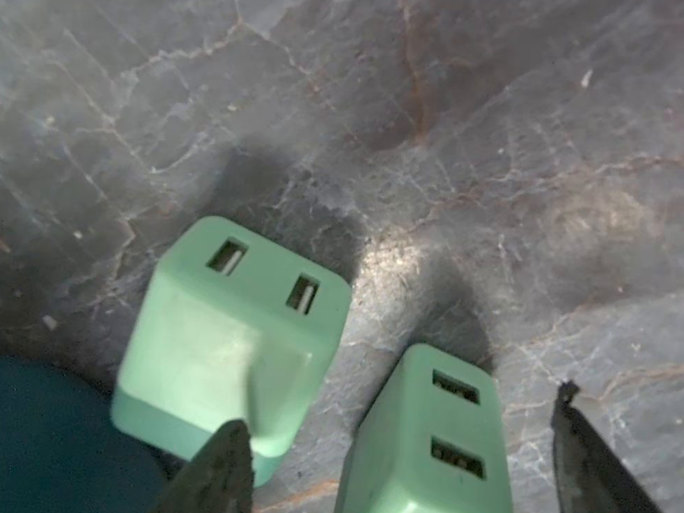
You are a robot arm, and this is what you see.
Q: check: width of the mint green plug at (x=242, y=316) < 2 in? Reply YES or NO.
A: YES
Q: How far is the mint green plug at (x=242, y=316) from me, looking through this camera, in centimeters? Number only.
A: 9.2
